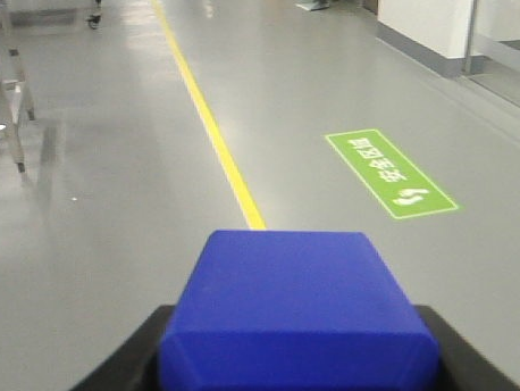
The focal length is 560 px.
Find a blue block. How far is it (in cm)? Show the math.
Location: (296, 346)
Opposite edges: (160, 364), (436, 364)
Apparent size = 436 - 160 = 276 px
Physical size ≈ 4.7 cm
Depth = focal length × physical size / apparent size = 560 × 4.7 / 276 = 9.5 cm
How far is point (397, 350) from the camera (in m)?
0.096
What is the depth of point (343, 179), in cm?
220.3
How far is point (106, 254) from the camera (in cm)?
177.7
